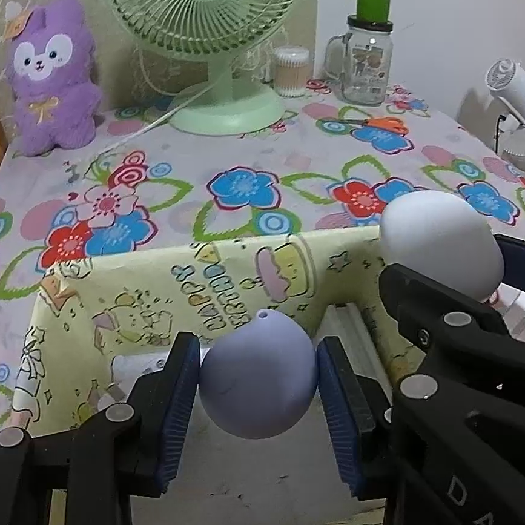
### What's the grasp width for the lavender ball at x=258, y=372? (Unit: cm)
approx. 4.1 cm

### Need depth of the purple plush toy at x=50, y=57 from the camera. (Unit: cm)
approx. 39.6 cm

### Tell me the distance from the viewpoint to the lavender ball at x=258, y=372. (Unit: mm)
approx. 112 mm

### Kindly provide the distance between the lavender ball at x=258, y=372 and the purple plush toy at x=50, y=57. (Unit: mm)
approx. 490 mm

